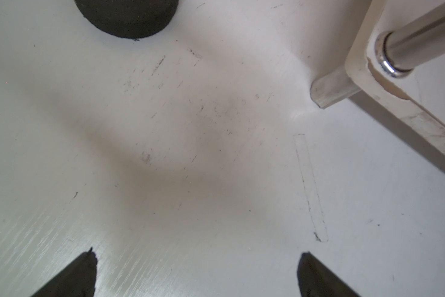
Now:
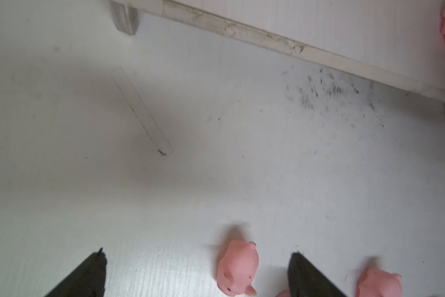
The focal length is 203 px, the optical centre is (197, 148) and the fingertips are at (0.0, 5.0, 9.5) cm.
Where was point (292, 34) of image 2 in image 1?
out of view
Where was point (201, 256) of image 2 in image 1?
out of view
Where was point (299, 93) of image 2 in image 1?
out of view
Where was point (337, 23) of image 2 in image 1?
out of view
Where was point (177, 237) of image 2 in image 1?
out of view
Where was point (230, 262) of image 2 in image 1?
out of view
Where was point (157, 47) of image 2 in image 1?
[340, 128]
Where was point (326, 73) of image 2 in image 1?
out of view
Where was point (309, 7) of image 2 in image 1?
out of view
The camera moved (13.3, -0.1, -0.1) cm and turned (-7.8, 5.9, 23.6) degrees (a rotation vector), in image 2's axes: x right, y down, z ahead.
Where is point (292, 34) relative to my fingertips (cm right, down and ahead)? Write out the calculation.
Same point in image 1: out of view, so can't triangulate
Depth by eye ≈ 16.1 cm
Right of the camera ≈ 7.6 cm
Down from the camera ≈ -8.5 cm
Offset = (right, down, depth) - fingertips = (7.6, -8.5, 16.1) - (0.0, 5.0, 9.5) = (7.6, -13.5, 6.6) cm
Would the fingertips close on that exact spot? no
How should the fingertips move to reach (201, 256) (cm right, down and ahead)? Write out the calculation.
Same point in image 1: out of view, so can't triangulate
Depth by eye ≈ 19.0 cm
Right of the camera ≈ 0.4 cm
Down from the camera ≈ 9.4 cm
Offset = (right, down, depth) - fingertips = (0.4, 9.4, 19.0) - (0.0, 5.0, 9.5) = (0.4, 4.4, 9.5) cm
Would the fingertips close on that exact spot? no
